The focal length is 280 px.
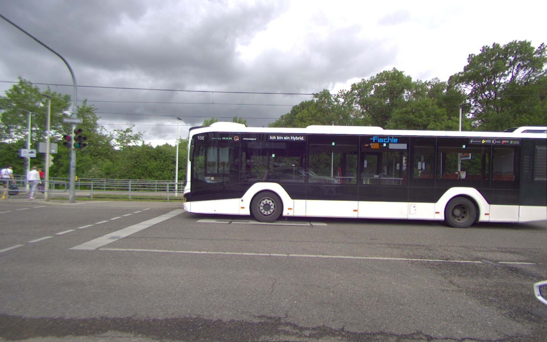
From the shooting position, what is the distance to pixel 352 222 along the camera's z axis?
29.0 feet

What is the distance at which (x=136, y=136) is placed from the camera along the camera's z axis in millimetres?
36290

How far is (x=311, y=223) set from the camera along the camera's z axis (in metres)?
8.64

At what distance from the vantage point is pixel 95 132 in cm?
3234

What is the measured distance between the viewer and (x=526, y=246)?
6.36 meters

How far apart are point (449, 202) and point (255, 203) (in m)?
6.00

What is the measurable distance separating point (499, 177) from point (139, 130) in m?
38.2

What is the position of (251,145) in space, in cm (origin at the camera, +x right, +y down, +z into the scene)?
(-74, -81, 864)

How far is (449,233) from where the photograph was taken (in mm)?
7456

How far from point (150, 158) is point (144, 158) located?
66cm

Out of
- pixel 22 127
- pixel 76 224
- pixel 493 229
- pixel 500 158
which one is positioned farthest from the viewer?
pixel 22 127

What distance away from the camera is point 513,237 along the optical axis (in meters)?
7.13

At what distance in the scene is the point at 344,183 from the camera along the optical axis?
8648mm

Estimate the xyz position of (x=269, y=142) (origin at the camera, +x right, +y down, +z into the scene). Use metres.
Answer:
(-0.18, -0.90, 8.71)

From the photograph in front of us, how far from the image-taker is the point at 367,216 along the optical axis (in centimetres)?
870

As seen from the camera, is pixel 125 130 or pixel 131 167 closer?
pixel 131 167

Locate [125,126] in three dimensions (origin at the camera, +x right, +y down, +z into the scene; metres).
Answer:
(-19.27, -5.70, 36.04)

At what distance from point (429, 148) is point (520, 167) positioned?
275 cm

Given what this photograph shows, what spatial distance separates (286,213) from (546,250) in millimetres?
6120

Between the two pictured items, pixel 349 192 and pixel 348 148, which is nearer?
pixel 349 192

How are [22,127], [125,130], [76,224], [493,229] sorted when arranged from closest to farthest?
1. [76,224]
2. [493,229]
3. [22,127]
4. [125,130]

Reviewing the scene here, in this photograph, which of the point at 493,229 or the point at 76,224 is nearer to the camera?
the point at 76,224

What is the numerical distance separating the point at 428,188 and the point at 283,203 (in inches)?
178
